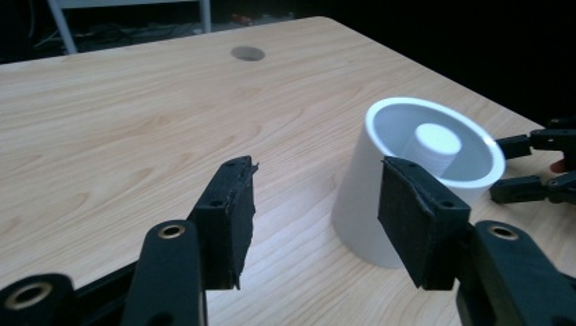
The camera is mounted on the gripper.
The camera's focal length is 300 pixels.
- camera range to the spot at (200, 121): 31.2 cm.
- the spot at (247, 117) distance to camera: 32.9 cm.
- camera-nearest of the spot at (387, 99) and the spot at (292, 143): The spot at (387, 99).
